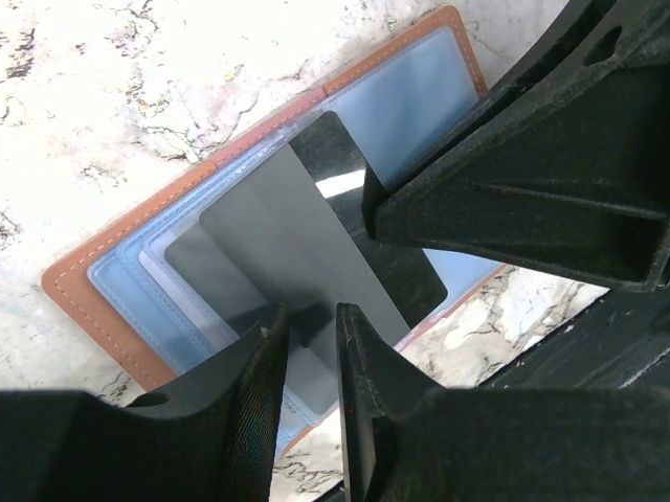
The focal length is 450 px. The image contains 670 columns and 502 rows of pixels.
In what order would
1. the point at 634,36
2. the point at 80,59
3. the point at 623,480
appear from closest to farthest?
the point at 623,480 < the point at 634,36 < the point at 80,59

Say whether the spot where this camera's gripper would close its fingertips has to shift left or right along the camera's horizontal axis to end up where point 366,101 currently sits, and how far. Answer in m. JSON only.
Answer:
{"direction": "right", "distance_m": 0.018}

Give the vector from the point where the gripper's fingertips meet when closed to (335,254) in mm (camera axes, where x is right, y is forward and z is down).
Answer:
(8, 6, -19)

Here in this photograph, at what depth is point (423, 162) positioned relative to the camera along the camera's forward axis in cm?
14.8

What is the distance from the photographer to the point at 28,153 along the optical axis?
11.9cm

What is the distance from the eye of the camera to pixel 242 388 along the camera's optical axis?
8.0 centimetres

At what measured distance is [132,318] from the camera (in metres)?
0.13

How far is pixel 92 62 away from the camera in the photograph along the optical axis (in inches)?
4.74

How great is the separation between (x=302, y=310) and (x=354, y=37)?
9.3cm

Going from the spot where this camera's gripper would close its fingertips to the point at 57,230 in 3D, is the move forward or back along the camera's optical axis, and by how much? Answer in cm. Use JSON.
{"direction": "back", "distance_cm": 2.3}

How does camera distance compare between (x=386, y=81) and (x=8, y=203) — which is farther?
(x=386, y=81)

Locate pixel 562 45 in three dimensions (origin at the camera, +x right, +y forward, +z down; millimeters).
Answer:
(62, 122, -56)

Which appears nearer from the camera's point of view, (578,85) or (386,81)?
(578,85)

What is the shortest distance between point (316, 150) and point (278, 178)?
0.02m

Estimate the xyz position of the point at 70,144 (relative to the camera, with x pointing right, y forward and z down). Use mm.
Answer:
(-72, 122, -29)

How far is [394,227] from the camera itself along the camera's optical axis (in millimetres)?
146

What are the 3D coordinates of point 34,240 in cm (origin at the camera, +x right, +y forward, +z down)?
(-8.3, 12.4, -0.3)

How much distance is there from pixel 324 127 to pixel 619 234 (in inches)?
3.69

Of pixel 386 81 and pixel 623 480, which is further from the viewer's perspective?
pixel 386 81

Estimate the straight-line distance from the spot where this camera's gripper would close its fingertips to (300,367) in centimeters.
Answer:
2.3

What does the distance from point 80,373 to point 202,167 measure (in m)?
0.07

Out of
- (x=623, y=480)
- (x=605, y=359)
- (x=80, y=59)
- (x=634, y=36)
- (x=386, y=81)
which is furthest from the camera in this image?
(x=605, y=359)

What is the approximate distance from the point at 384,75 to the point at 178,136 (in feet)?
0.23

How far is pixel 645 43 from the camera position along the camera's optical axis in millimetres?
95

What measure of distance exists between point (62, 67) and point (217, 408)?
4.06 inches

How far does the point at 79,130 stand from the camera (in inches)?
4.83

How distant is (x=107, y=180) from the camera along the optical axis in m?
0.13
